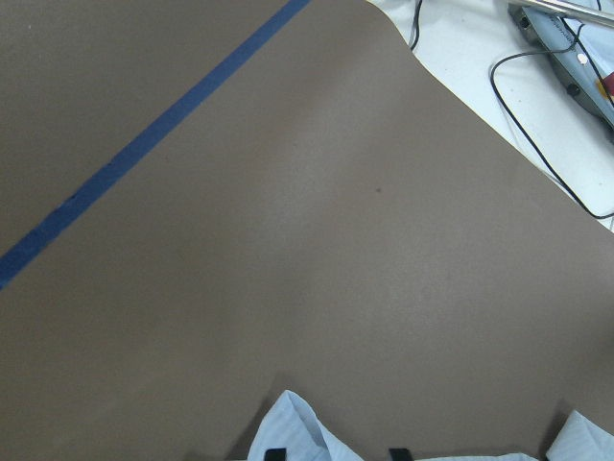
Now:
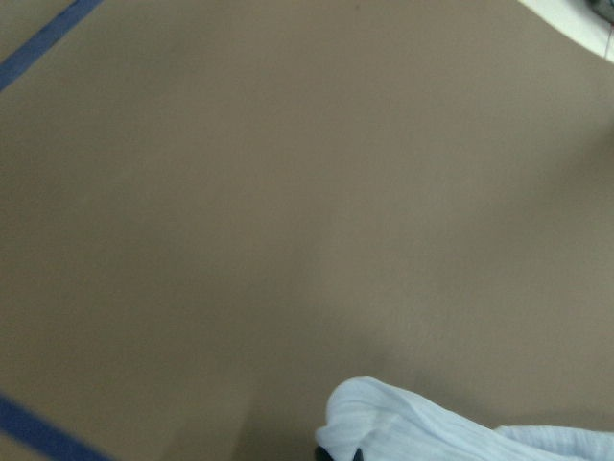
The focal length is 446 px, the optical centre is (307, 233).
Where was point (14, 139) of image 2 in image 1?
out of view
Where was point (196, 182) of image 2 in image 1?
out of view
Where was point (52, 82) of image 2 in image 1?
out of view
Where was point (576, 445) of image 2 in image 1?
out of view
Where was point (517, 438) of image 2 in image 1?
out of view
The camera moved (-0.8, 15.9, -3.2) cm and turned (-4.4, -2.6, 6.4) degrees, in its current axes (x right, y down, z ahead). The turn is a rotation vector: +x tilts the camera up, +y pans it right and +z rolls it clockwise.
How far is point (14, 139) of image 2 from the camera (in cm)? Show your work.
In image 1: out of view, so can't triangulate
Depth by eye: about 19.3 cm
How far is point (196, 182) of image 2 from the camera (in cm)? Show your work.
In image 1: out of view, so can't triangulate
Depth by eye: about 21.2 cm
